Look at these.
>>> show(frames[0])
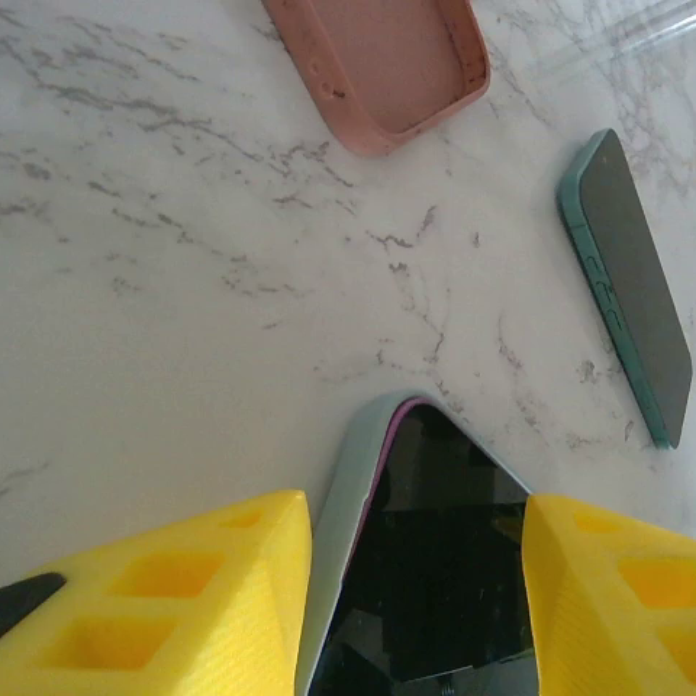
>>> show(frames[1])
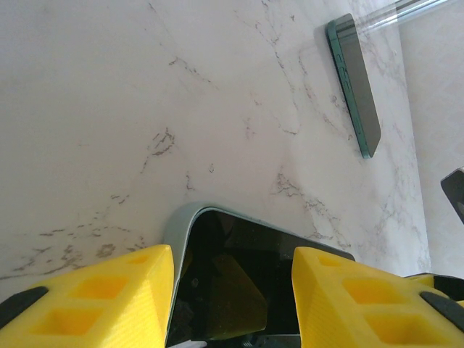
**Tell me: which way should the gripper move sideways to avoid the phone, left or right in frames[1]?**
left

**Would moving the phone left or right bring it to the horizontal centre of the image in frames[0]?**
left

